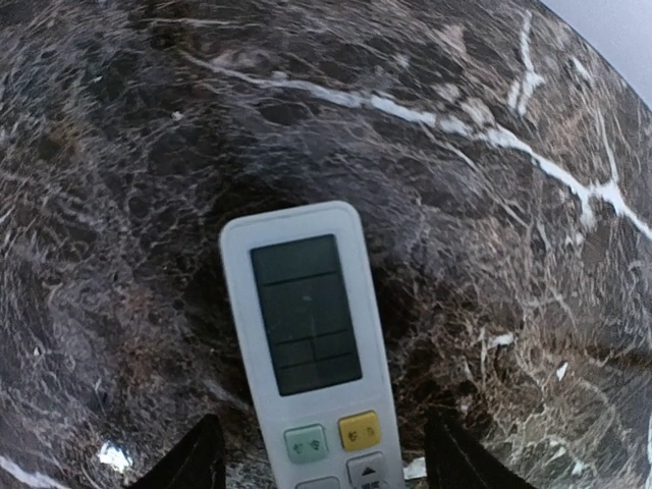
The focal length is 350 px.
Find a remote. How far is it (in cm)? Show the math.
Location: (302, 295)
Endpoints: (245, 367), (383, 341)
Apparent span = √((383 − 245)² + (367 − 341)²) = 140 px
Actual span ≈ 3.5 cm
Distance = focal length × actual span ÷ apparent span = 350 × 3.5 ÷ 140 = 8.8 cm
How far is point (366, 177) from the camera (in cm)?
10.8
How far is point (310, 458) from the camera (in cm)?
7.9
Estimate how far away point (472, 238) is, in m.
0.111
